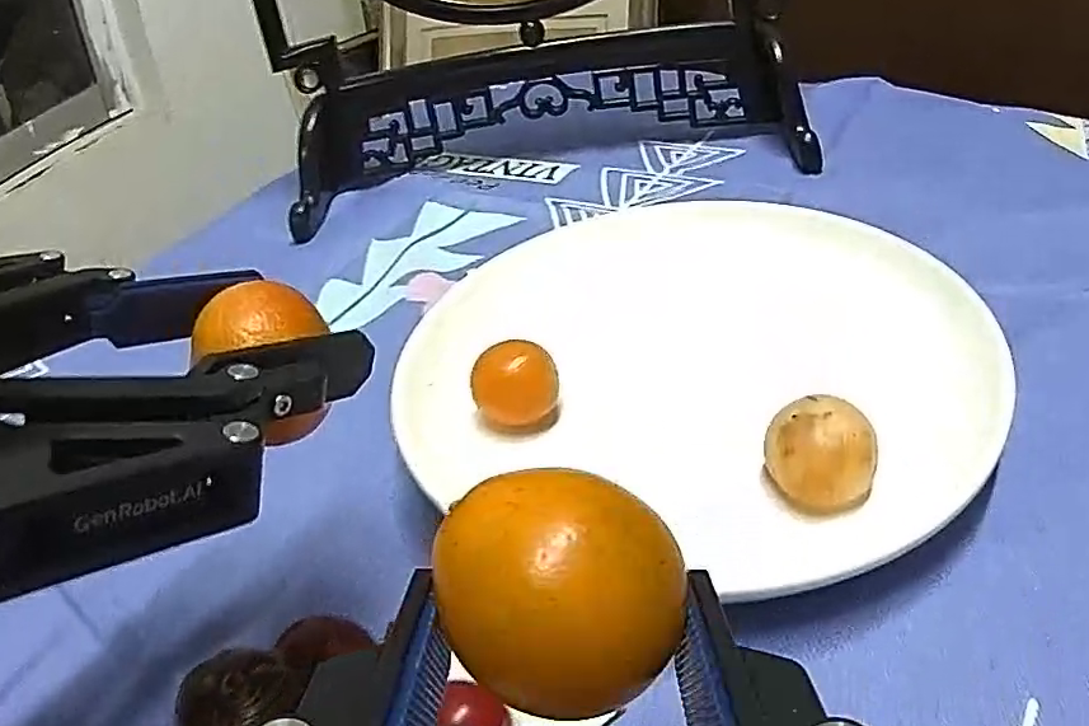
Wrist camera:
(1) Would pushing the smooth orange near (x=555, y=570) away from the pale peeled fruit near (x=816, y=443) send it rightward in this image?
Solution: No
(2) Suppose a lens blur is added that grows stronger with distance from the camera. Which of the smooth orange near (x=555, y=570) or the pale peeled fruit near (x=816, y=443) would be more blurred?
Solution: The pale peeled fruit
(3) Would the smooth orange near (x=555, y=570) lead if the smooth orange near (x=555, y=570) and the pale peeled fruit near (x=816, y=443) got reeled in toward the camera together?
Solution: Yes
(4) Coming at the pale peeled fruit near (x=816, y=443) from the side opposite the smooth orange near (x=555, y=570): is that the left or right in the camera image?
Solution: Right
